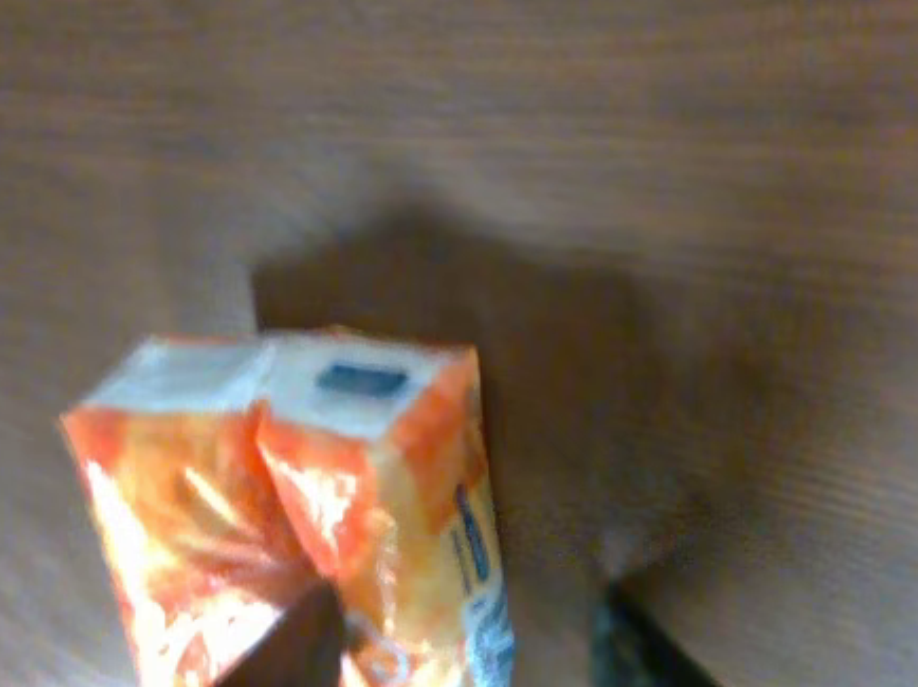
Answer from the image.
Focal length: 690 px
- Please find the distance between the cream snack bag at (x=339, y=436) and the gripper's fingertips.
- Roughly 4 cm.
